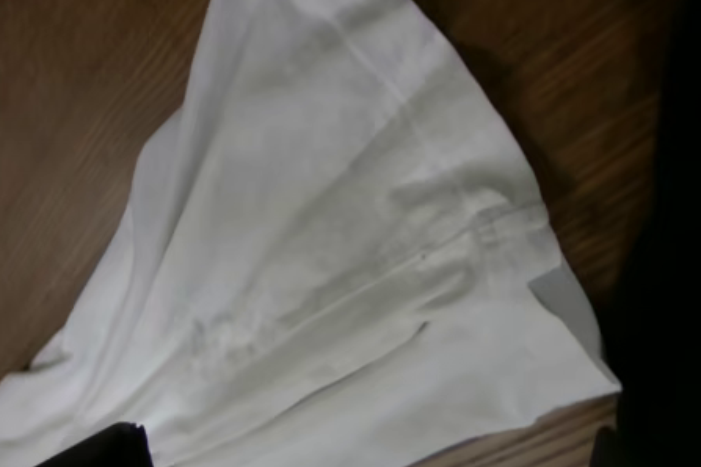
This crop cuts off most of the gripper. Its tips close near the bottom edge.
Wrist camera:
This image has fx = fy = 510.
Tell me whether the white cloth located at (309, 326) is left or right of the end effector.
left

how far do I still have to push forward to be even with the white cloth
12.3 centimeters

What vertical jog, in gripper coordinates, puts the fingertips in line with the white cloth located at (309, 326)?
down 4.9 centimeters

